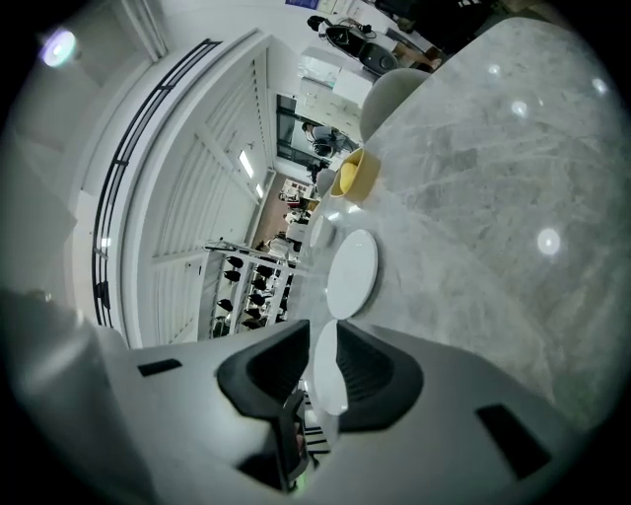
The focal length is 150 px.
Need to know the nearer one: the spot at pixel 259,115 or the spot at pixel 403,203. The spot at pixel 403,203, it seems.
Compute the depth of the spot at pixel 306,160 in camera coordinates. About 4.66 metres from the camera.
I'm wondering how far the spot at pixel 207,227 is from the spot at pixel 281,225. It's about 2.32 metres.
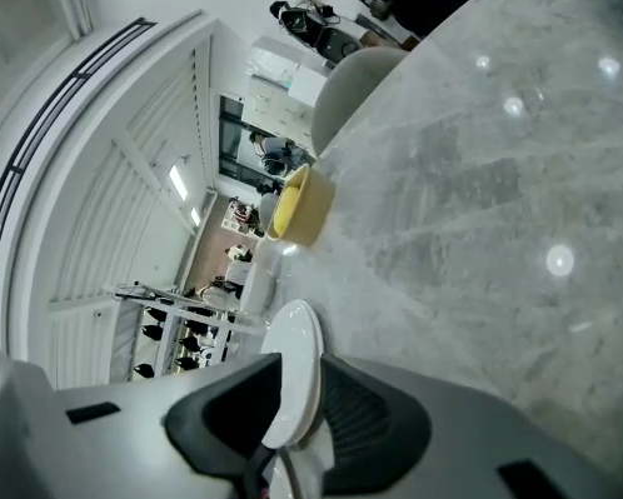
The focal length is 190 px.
Need to know the nearer one: the spot at pixel 237,260 or the spot at pixel 178,290. The spot at pixel 237,260, it seems.
Compute the depth of the spot at pixel 244,144 in camera coordinates. About 4.15 metres from the camera.
I'm wondering how far the spot at pixel 178,290 is from the spot at pixel 237,260. It's about 3.65 metres.
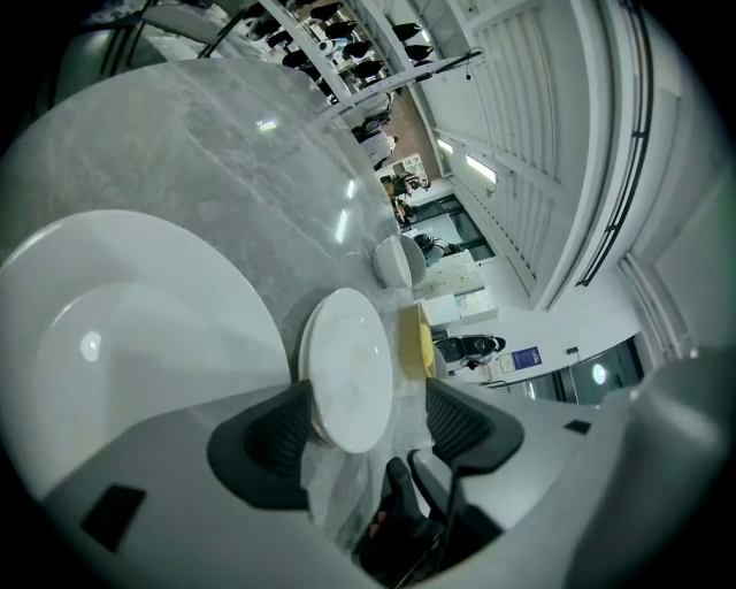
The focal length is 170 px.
Need to know the nearer one: the spot at pixel 369,326 or the spot at pixel 480,155. The spot at pixel 369,326, it seems.
Compute the depth of the spot at pixel 259,318 in camera coordinates. About 0.09 metres from the camera.
I'm wondering how far the spot at pixel 259,318 is from the spot at pixel 393,366. It's about 0.23 metres.
